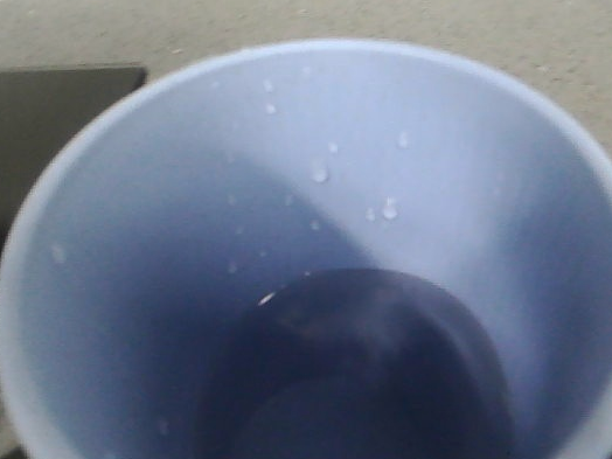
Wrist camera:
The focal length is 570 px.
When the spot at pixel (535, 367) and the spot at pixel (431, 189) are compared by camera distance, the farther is the spot at pixel (431, 189).
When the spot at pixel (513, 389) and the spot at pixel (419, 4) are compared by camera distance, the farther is the spot at pixel (419, 4).
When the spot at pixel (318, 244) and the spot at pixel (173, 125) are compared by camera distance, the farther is the spot at pixel (318, 244).
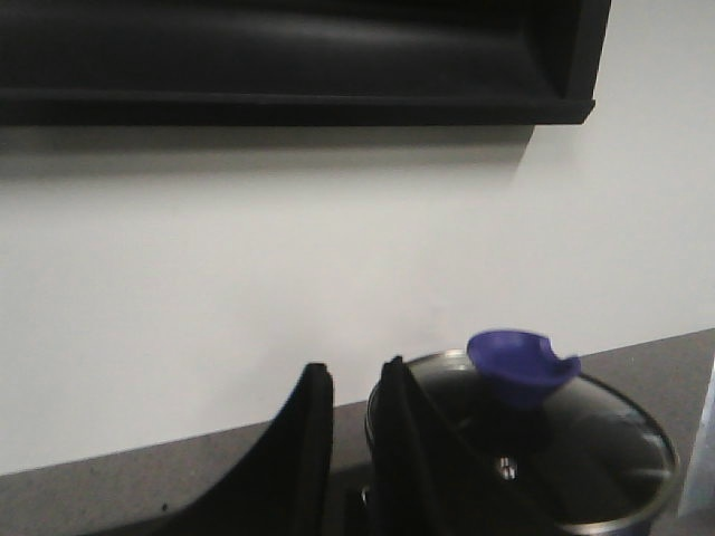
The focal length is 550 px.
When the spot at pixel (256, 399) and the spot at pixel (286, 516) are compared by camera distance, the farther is the spot at pixel (256, 399).
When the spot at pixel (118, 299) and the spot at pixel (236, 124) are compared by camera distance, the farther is the spot at pixel (118, 299).
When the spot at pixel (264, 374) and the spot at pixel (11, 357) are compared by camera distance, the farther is the spot at pixel (264, 374).
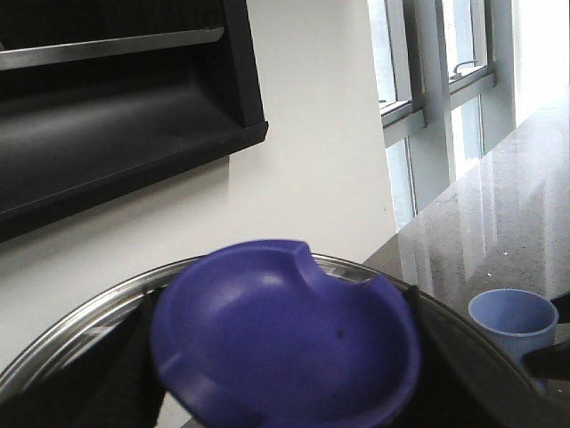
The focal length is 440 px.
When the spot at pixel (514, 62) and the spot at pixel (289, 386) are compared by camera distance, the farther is the spot at pixel (514, 62).
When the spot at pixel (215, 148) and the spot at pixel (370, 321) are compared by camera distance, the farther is the spot at pixel (215, 148).
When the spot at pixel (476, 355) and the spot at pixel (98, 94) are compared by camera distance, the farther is the spot at pixel (98, 94).
